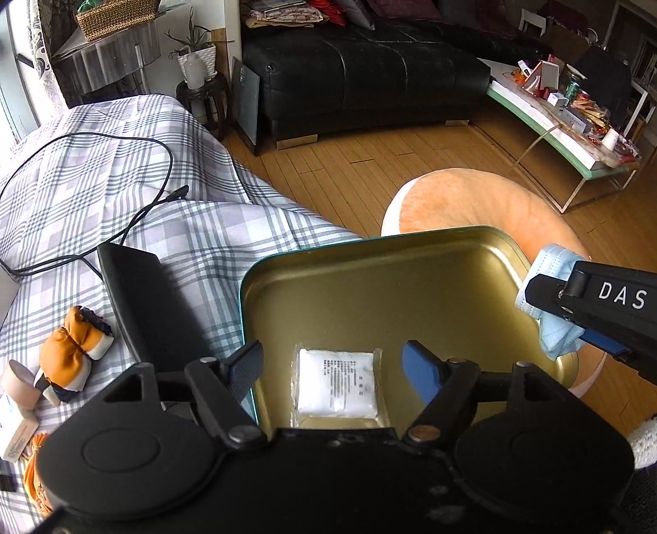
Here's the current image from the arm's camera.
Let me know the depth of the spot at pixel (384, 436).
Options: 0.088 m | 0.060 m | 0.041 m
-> 0.060 m
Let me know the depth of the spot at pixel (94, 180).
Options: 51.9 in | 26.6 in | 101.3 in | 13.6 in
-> 13.6 in
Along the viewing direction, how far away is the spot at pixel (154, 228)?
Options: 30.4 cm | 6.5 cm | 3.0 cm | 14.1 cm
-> 30.4 cm
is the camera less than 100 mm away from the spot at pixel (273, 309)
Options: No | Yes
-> No
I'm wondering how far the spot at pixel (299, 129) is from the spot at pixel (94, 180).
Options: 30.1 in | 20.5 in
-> 30.1 in
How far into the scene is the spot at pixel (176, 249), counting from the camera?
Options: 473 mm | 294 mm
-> 294 mm
